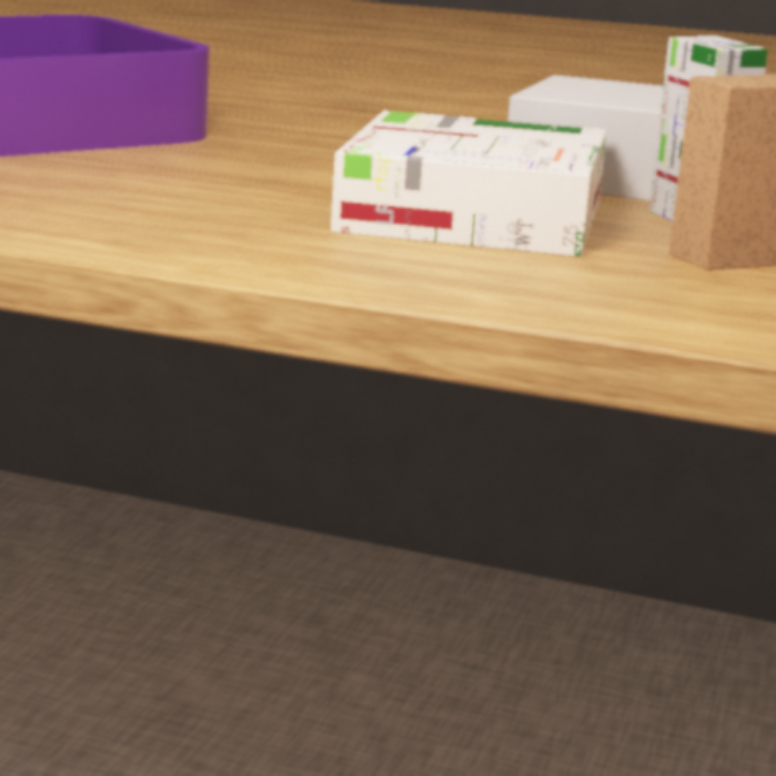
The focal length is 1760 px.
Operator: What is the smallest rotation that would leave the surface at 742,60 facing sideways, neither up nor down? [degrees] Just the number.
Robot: 0
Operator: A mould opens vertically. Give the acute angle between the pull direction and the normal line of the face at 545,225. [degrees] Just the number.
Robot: 90
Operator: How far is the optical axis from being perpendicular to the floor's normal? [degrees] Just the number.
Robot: 19
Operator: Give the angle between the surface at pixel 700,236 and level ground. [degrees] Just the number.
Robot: 90
